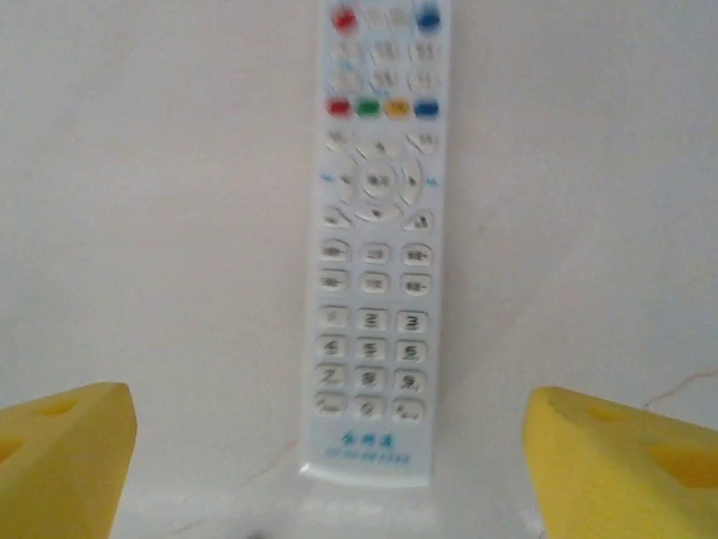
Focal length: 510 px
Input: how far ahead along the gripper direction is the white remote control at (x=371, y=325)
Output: Estimated 3.1 in.
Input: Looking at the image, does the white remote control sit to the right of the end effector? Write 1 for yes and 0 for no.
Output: 1
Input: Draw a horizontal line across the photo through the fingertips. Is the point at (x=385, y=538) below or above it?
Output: In the photo, the point at (x=385, y=538) is below the fingertips.
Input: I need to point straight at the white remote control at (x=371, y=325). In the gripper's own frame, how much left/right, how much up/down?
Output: It's 0.6 in right and 1.6 in down in the gripper's frame.
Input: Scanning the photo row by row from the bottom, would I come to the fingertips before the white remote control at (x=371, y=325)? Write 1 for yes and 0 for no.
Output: 1.
